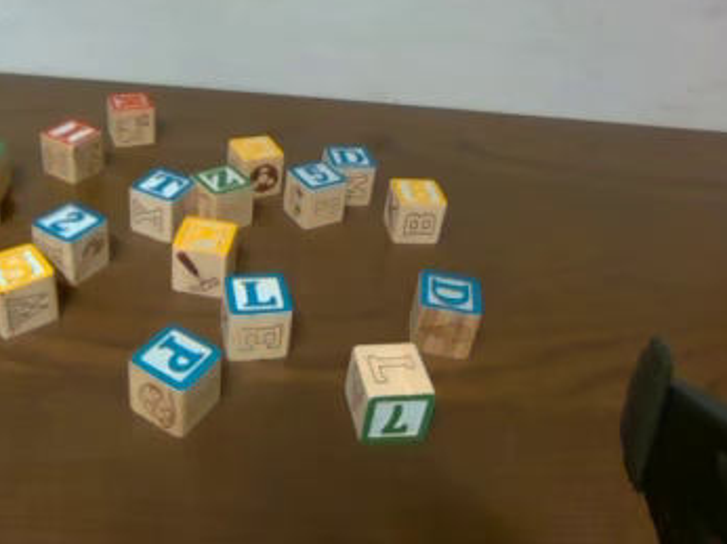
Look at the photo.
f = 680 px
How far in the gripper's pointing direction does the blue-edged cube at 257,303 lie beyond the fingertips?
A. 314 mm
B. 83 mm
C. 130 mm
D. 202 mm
D.
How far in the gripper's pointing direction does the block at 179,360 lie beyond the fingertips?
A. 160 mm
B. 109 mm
A.
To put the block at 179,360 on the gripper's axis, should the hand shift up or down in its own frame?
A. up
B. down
B.
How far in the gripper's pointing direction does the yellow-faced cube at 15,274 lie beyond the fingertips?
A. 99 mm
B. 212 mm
B.
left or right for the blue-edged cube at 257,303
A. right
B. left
B.
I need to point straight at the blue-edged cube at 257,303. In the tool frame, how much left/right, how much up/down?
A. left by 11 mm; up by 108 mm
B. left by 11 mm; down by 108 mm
B.
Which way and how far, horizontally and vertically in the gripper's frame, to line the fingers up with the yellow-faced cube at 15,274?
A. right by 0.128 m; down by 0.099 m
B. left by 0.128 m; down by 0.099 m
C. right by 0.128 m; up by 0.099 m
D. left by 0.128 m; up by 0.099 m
B.
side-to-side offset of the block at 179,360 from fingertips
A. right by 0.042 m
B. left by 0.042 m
B.
